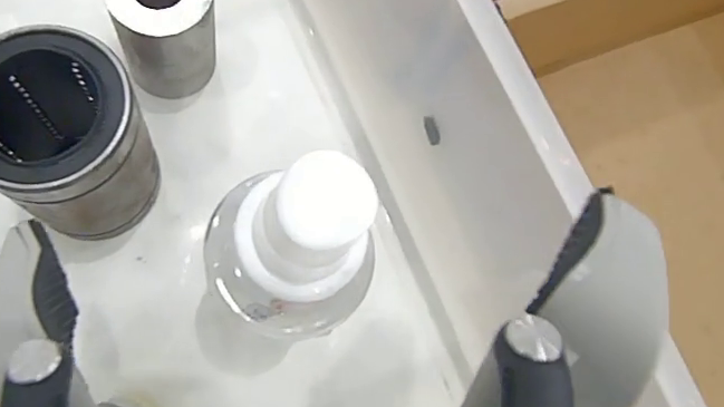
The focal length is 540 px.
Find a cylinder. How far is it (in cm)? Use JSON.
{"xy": [41, 110], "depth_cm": 17.6}
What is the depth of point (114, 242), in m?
0.211
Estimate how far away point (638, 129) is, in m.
0.249
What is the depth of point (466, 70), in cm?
15.0
